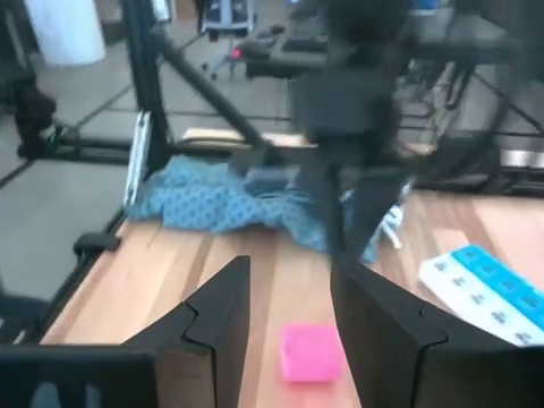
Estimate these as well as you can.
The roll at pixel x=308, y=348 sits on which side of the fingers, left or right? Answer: right
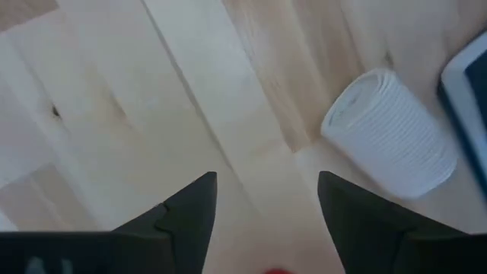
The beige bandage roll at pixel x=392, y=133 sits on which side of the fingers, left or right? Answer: right
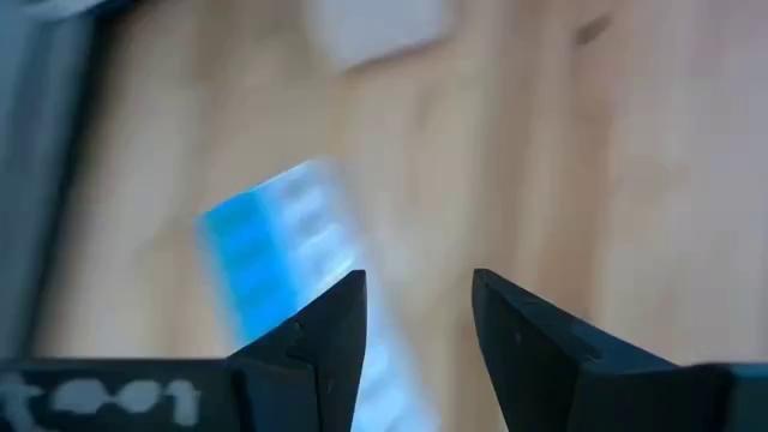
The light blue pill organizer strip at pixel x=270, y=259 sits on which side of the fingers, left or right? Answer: left
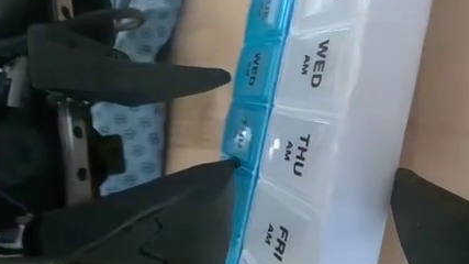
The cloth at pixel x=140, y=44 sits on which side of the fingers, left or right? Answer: left
